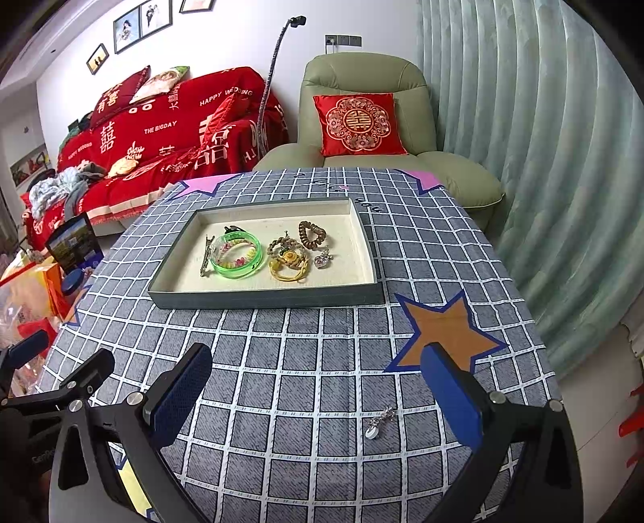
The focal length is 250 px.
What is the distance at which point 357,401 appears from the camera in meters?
0.207

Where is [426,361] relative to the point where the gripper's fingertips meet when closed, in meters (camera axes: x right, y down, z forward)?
(0.046, 0.001, -0.035)

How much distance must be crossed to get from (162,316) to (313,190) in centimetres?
38.9

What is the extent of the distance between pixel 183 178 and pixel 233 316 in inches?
41.74

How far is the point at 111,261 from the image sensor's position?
1.236ft

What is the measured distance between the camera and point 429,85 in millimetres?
1067

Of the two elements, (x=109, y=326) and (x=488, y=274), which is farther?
(x=488, y=274)

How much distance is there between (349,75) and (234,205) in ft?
3.910

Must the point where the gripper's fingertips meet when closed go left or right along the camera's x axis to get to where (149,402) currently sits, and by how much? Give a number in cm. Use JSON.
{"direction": "left", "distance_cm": 5.4}

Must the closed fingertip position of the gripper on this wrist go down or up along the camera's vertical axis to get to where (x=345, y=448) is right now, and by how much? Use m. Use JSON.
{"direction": "down", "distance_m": 0.113}

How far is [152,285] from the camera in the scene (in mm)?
283

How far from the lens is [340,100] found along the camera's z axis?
1.001 meters

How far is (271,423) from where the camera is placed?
19.4 cm

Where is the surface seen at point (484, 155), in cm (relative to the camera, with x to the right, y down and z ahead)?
(80.4, -56.6, 86.9)

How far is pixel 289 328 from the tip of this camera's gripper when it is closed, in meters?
0.144

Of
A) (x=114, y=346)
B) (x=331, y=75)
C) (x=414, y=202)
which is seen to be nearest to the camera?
(x=114, y=346)

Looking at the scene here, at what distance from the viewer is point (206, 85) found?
1.197 metres

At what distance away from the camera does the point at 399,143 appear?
1.027 meters

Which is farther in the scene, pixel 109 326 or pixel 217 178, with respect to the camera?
pixel 217 178

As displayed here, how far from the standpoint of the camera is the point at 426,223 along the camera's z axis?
1.378 ft

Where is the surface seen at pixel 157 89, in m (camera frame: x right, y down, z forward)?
(-1.139, -1.337, 1.124)

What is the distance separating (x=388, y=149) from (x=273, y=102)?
902 mm

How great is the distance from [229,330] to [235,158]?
911mm

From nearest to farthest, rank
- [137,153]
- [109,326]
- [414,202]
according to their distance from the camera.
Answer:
1. [109,326]
2. [414,202]
3. [137,153]

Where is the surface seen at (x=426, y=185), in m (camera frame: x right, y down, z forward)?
(0.276, -0.221, 0.540)

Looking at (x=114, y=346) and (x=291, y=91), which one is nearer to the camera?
(x=114, y=346)

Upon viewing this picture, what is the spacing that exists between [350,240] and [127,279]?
388 millimetres
